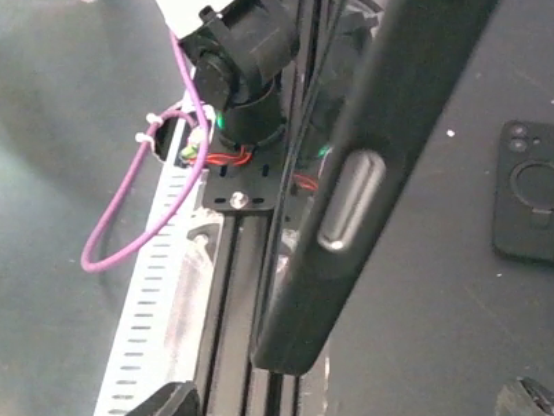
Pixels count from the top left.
(1) Estimate the distance that separates the surface at column 317, row 336 and the surface at column 95, row 243. Report lengths in centimetres. Just the number.
Solution: 44.1
(2) How big is the depth gap between the surface at column 500, row 39 and the surface at column 317, row 336? Report lengths in centimetres. Just the number.
Solution: 48.5
(3) I'd like the distance from the camera to the surface at column 436, row 316. Report lengths in centimetres. Just the number.
Solution: 41.0
